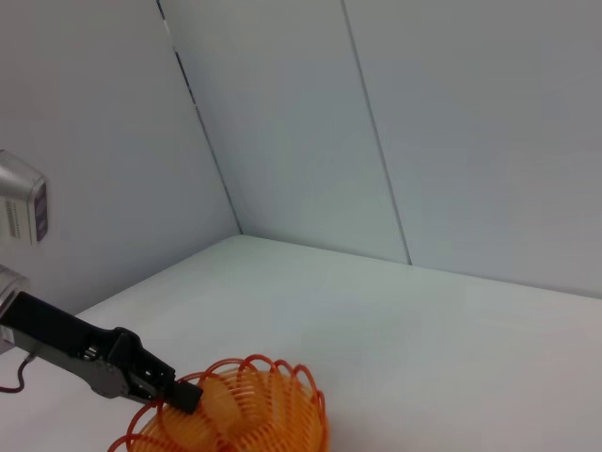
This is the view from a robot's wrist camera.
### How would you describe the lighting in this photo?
The lighting is soft and rather dim, with no harsh shadows.

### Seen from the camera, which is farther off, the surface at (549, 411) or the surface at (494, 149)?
surface at (494, 149)

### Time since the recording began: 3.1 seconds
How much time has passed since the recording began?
3.1 seconds have passed since the recording began.

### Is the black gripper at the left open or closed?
The gripper's black jaws look closed or nearly closed, though the tip is partly hidden by the orange loops.

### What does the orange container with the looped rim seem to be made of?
Woven plastic or wicker

